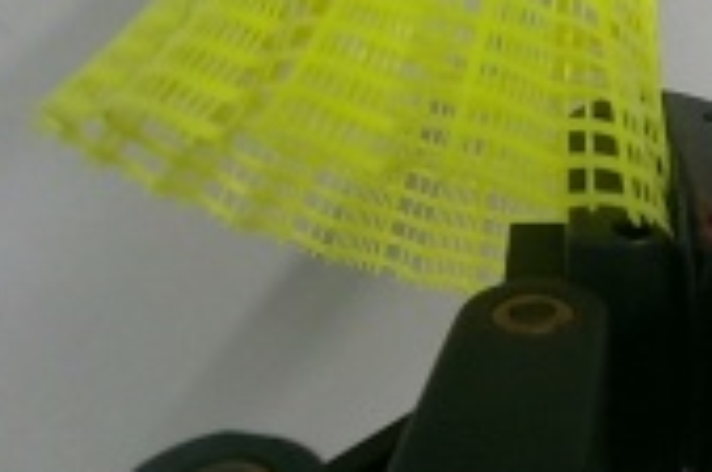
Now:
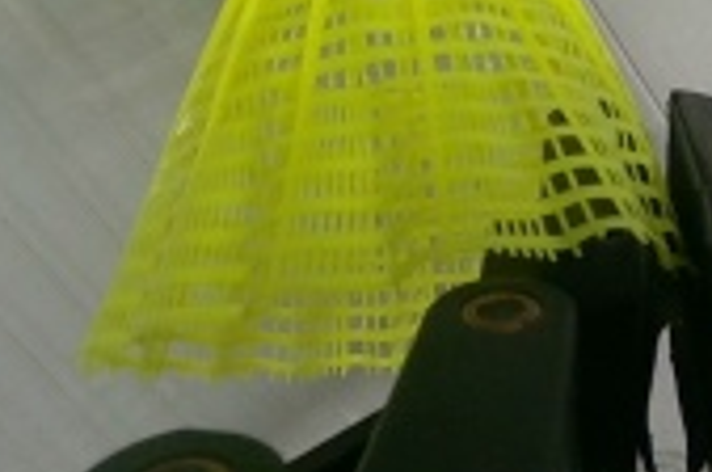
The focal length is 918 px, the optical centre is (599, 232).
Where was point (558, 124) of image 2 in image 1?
moved
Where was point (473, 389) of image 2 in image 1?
on the gripper
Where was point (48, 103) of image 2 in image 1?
out of view
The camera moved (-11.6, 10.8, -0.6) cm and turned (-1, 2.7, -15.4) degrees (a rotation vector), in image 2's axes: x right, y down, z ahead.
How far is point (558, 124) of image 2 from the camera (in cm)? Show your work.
Match in image 1: it moved, so can't triangulate
Estimated depth ≈ 9.8 cm
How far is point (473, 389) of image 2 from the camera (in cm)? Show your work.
Match in image 1: it moves with the camera, so can't triangulate
Estimated depth ≈ 7.0 cm
